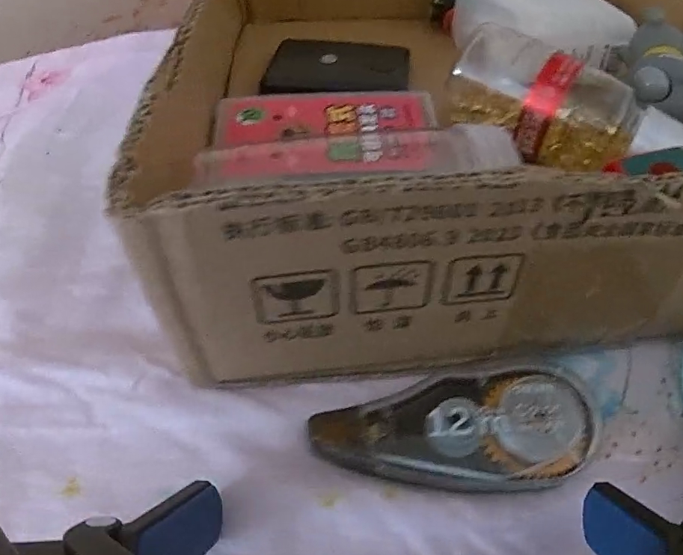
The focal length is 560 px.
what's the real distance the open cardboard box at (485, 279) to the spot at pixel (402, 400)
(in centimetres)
4.3 cm
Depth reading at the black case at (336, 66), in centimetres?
25.0 cm
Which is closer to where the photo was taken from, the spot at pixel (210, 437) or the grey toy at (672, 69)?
The spot at pixel (210, 437)
